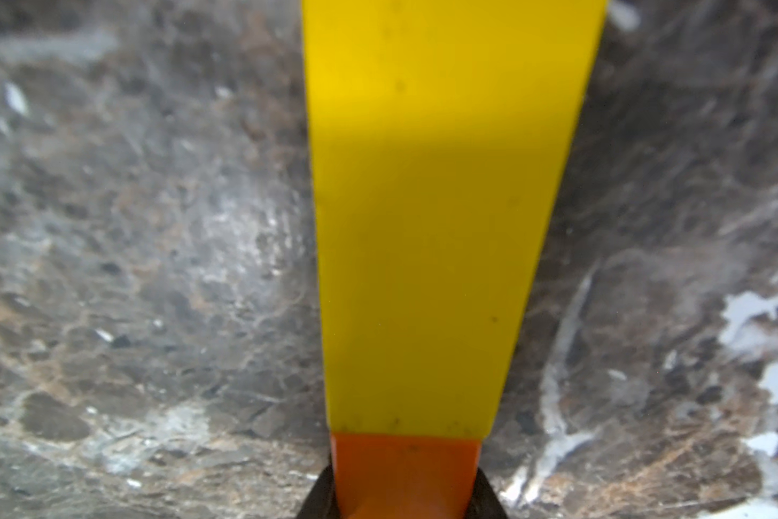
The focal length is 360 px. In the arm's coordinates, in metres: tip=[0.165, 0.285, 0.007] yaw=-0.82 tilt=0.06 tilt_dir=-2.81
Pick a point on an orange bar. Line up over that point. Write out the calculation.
Orange bar: pixel (405, 479)
Going straight down, the gripper lands at: (401, 475)
Gap right in the picture ~ 0.001 m
Gap up in the picture ~ 0.020 m
Picture right, in the arm's axes = (cos(yaw), sin(yaw)) = (cos(-0.82), sin(-0.82)) = (0.682, -0.731)
Picture up, in the arm's axes = (-sin(yaw), cos(yaw)) = (0.731, 0.682)
Move = gap right * picture right + gap up * picture up = 0.001 * (0.682, -0.731) + 0.020 * (0.731, 0.682) = (0.015, 0.013) m
New position = tip + move = (0.165, 0.285) + (0.015, 0.013) = (0.180, 0.298) m
Length of the move = sqrt(0.015**2 + 0.013**2) = 0.01985 m
Lined up before moving (within 0.02 m)? 0.01985 < 0.02, so yes
